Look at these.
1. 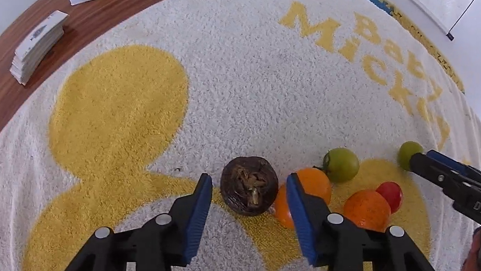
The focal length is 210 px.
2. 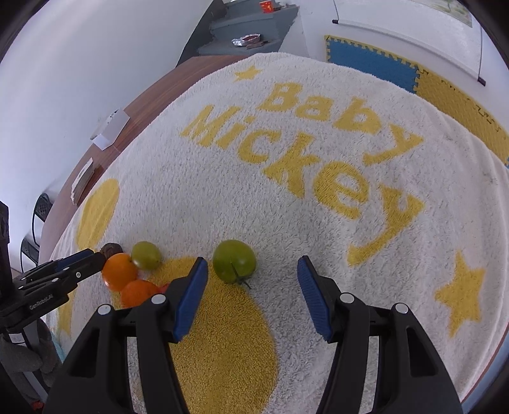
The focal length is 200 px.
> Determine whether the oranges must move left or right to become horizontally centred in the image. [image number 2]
Right
